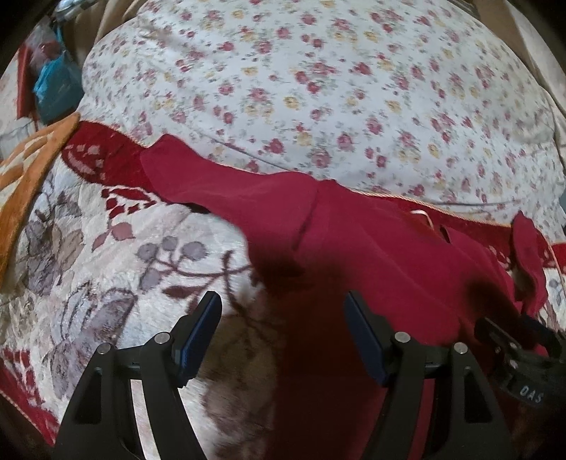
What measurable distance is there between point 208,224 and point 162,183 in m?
0.147

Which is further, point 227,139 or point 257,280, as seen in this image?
point 227,139

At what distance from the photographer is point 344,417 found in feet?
0.339

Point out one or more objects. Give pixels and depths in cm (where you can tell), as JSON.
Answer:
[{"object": "rug", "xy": [105, 268], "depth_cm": 17.8}, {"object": "orange mat", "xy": [32, 170]}, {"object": "blue bag", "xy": [53, 84]}]

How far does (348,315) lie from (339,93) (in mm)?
335

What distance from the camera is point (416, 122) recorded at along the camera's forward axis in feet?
0.943

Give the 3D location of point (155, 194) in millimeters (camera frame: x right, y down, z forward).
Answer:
(-197, -65, 289)

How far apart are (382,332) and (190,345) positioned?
76 millimetres

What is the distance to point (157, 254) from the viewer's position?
0.634ft

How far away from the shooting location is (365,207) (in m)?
0.266

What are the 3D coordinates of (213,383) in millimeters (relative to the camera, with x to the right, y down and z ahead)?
(-48, 100, 119)

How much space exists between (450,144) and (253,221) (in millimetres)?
393

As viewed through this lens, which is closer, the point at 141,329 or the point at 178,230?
the point at 141,329

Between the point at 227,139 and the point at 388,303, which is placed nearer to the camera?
the point at 388,303

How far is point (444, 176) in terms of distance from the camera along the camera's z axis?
1.004 feet

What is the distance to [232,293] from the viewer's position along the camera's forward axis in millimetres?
173

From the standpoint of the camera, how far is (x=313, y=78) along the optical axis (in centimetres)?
28.6

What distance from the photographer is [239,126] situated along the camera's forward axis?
32.0cm
